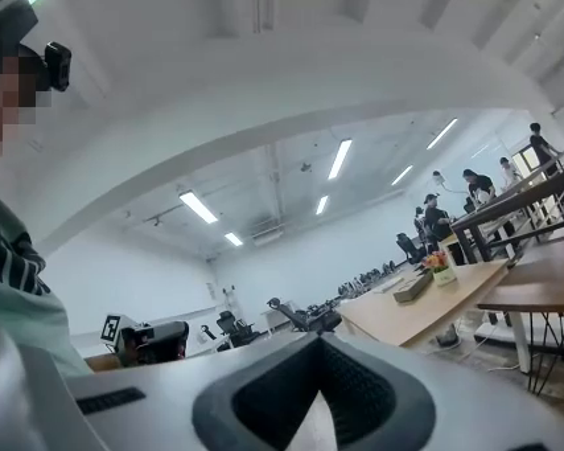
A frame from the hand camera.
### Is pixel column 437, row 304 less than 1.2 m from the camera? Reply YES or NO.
YES

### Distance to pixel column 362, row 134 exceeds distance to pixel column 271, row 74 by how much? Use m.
2.89 m

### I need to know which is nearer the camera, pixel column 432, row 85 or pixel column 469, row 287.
Pixel column 469, row 287

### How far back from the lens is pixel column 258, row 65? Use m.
1.48 m

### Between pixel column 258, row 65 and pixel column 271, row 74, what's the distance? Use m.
0.18 m

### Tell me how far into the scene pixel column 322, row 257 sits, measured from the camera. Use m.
6.52 m

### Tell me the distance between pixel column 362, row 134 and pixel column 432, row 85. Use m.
2.95 m

